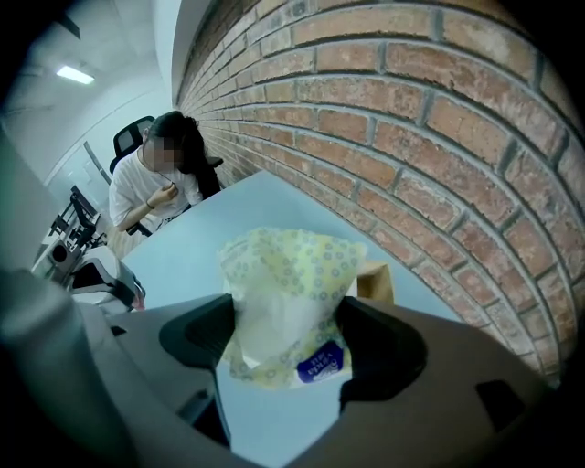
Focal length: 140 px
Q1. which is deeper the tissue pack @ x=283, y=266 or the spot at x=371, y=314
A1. tissue pack @ x=283, y=266

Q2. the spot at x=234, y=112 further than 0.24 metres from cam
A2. Yep

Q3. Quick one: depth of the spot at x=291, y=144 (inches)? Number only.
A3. 13.2

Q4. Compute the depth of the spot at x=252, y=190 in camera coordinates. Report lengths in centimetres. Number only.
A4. 44.3

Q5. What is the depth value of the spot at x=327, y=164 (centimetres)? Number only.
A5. 28.4

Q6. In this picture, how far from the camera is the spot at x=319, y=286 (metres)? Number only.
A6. 0.072

